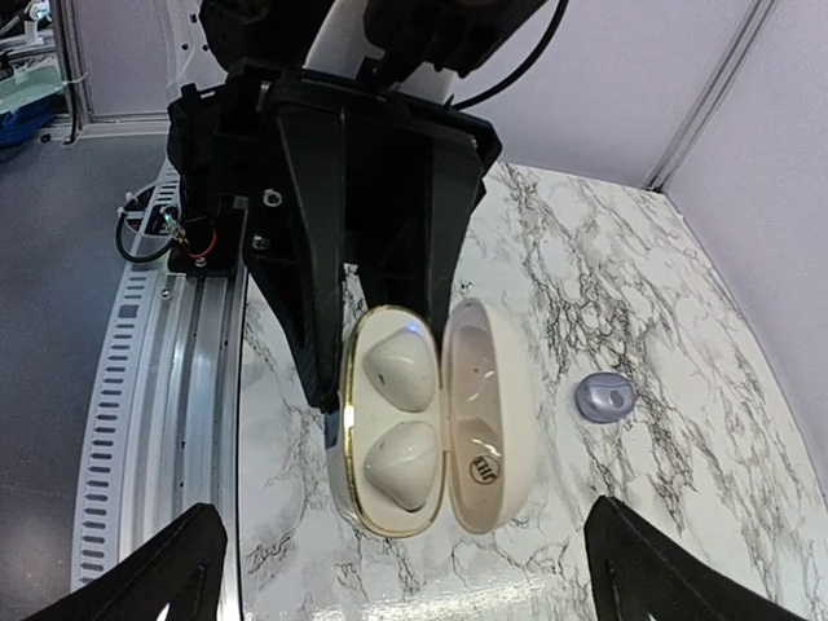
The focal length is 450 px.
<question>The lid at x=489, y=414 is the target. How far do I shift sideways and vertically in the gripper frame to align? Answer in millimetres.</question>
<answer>17mm right / 28mm up</answer>
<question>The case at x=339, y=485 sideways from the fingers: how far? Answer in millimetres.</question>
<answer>15mm left</answer>
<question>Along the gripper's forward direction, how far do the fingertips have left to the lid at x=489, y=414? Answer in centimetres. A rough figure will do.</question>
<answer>~1cm</answer>
